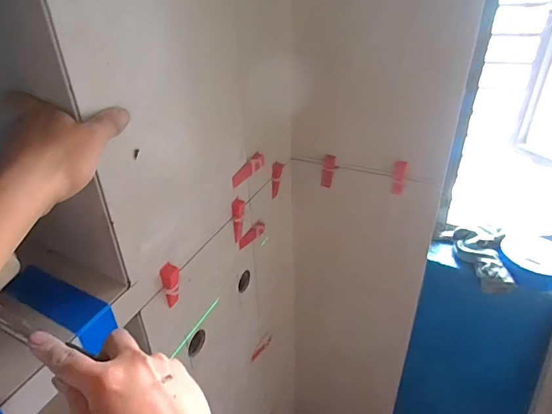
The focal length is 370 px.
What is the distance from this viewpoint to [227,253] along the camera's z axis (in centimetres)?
61.9

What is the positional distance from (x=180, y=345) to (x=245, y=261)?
0.195 meters

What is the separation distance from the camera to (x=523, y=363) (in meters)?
0.864

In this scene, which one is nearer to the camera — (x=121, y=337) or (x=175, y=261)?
(x=121, y=337)

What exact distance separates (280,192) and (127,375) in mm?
524

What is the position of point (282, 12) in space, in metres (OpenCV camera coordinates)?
(0.008, -0.298, 0.555)

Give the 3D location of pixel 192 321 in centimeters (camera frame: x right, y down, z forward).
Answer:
(-13.0, 17.4, 56.5)

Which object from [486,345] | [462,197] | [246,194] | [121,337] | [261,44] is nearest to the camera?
[121,337]

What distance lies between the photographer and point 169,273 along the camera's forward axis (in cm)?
46.9

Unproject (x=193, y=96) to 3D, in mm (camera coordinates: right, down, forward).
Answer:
(-111, -148, 479)

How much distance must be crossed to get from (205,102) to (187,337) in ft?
1.149

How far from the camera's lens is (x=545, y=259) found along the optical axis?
31.21 inches

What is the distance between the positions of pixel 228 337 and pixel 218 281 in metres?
0.151

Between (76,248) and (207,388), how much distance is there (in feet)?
1.273

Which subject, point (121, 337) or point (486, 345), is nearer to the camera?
point (121, 337)

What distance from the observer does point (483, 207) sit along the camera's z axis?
1133 mm

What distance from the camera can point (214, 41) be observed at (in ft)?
1.583

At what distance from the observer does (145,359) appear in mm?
290

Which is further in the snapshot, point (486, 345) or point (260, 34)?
point (486, 345)

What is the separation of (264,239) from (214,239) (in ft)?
0.615

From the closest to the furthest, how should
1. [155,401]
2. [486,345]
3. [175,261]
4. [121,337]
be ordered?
1. [155,401]
2. [121,337]
3. [175,261]
4. [486,345]

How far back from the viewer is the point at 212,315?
2.037ft

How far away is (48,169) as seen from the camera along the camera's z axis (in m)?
0.254
